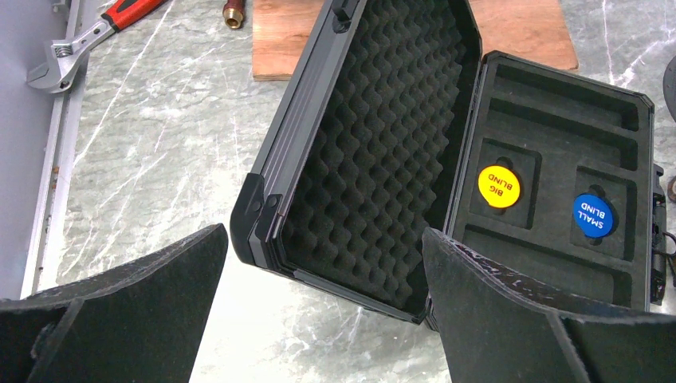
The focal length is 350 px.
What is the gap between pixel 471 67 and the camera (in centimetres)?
40.0

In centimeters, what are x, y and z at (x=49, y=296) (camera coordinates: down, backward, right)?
(2.2, -7.3, -6.1)

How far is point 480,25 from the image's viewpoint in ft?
1.551

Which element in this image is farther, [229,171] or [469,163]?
[229,171]

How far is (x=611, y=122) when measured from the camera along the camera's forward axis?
41.4cm

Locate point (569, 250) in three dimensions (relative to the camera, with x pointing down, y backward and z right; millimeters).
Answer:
(56, -341, 233)

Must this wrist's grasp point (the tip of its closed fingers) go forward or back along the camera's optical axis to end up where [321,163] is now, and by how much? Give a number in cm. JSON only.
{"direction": "forward", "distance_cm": 7.4}

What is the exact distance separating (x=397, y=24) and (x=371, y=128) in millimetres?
104

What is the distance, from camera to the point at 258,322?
0.357 meters

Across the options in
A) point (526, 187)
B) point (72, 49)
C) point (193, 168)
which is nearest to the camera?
point (526, 187)

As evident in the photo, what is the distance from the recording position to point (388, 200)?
29.6 centimetres

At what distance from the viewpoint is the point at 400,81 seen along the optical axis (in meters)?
0.299

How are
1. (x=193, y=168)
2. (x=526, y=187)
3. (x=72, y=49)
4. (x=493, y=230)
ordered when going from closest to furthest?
(x=493, y=230), (x=526, y=187), (x=193, y=168), (x=72, y=49)

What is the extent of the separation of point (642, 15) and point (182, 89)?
67.3 cm

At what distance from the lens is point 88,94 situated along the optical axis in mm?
423

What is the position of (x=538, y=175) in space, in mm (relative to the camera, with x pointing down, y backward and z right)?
(-20, -368, 217)

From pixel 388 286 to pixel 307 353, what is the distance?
0.404 feet

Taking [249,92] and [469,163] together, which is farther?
[249,92]

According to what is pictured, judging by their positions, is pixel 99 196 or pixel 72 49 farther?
pixel 72 49

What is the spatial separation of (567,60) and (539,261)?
11.57 inches

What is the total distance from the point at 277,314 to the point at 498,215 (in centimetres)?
25.7

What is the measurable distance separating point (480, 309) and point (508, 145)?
336mm

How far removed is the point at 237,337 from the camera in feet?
1.154

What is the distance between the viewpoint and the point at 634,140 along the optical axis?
1.268ft

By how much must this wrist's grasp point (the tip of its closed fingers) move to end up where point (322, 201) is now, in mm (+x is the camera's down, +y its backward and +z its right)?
(-12, -78, -4)

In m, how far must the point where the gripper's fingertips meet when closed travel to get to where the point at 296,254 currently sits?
0.063

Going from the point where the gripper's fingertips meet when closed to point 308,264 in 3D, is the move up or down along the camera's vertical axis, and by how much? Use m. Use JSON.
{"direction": "down", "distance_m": 0.027}
